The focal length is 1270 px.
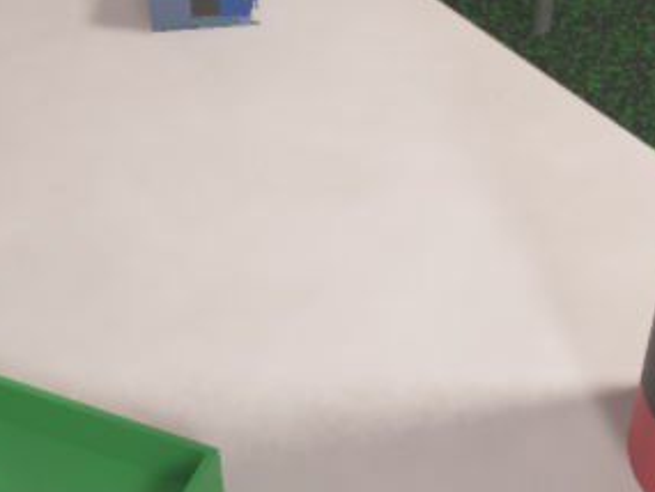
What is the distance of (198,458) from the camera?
490mm

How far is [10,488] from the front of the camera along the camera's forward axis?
1.657 ft

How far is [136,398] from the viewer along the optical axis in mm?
543

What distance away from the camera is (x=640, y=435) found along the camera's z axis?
0.498 metres

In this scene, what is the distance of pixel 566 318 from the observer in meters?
0.575

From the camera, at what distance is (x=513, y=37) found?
71.82 inches
